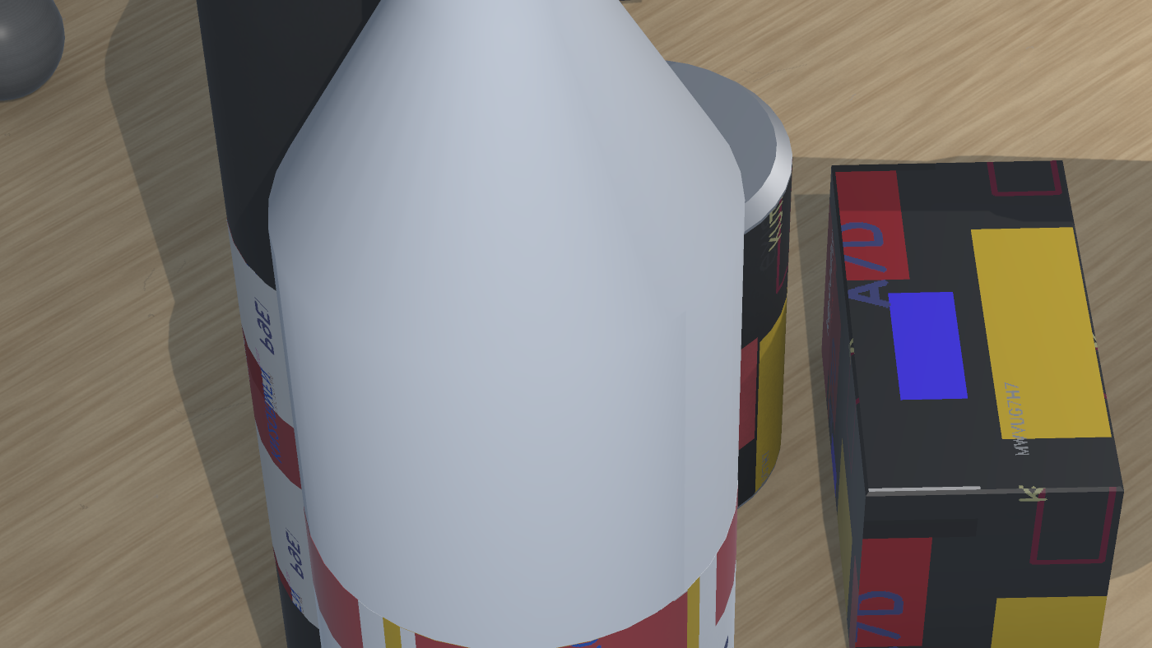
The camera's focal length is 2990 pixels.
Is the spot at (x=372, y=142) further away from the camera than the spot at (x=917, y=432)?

No.

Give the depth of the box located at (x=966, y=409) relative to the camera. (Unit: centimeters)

73.2 cm.

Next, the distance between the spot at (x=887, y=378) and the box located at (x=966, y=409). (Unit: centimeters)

2.1 cm.

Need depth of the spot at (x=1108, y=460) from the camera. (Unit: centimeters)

71.9 cm.

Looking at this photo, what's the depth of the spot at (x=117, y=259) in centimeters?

88.1 cm.

